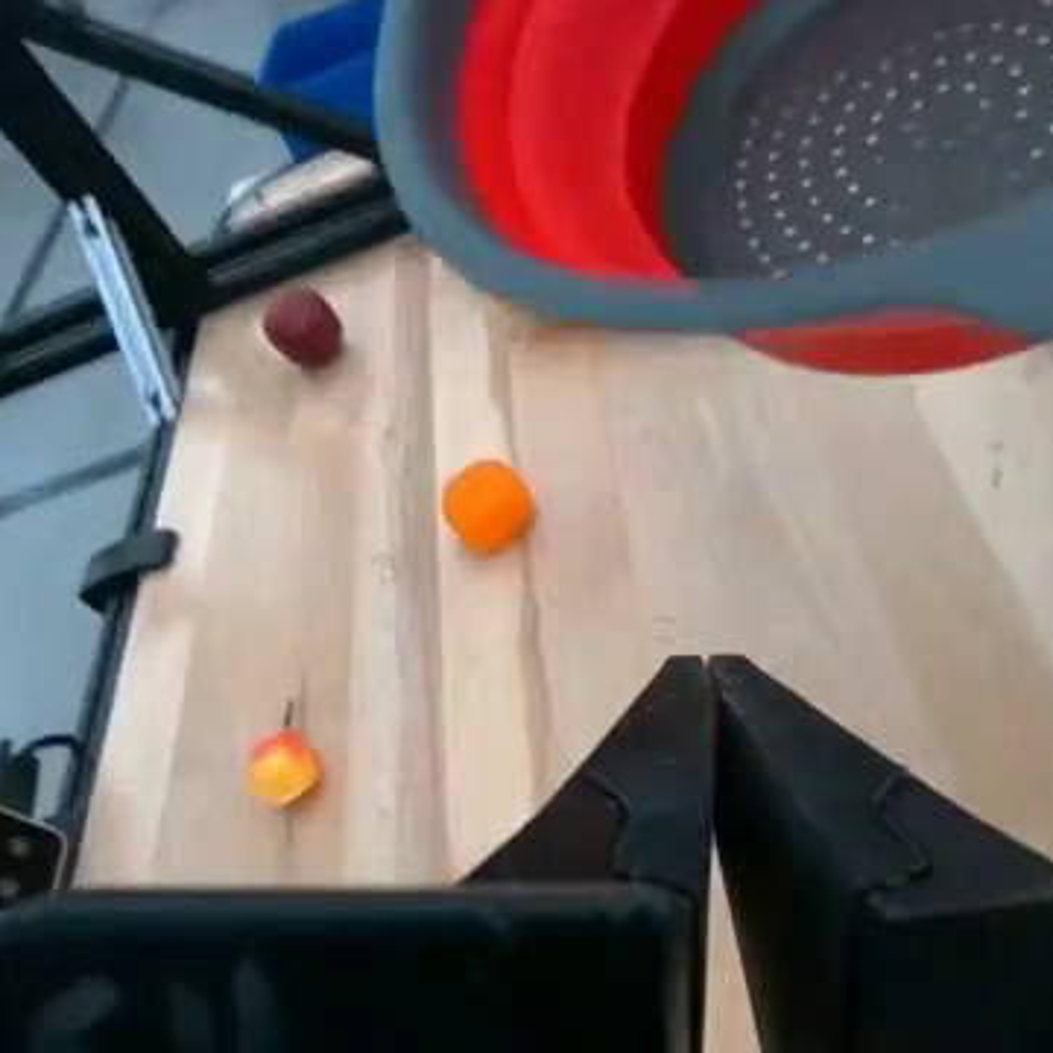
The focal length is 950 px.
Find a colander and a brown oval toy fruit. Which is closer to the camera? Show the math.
Colander: at (893, 185), depth ≈ 18.3 cm
Brown oval toy fruit: at (302, 331), depth ≈ 57.9 cm
Depths: 18.3 < 57.9
Closer to the camera: colander
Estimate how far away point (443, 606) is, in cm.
44.0
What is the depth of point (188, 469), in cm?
57.7
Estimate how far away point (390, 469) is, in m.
0.514
